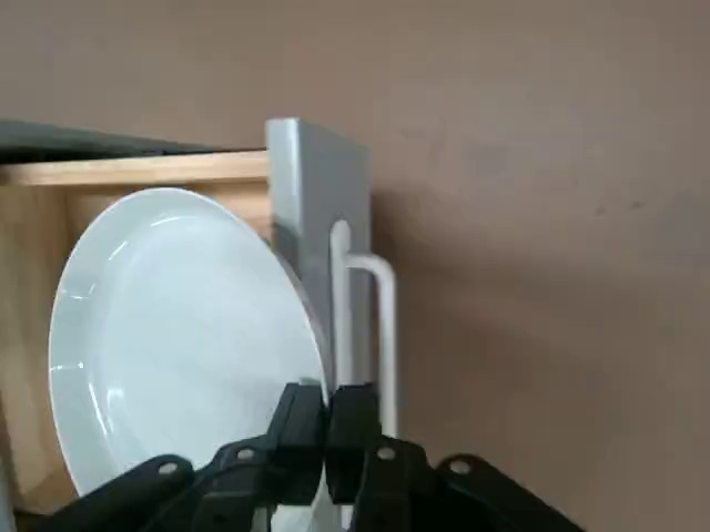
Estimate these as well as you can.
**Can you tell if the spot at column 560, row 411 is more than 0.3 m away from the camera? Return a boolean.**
True

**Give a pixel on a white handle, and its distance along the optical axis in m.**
column 387, row 333, 0.26 m

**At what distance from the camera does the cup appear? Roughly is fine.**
I don't see the cup anywhere in the frame.

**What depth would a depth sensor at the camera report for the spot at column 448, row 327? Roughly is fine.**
0.51 m.

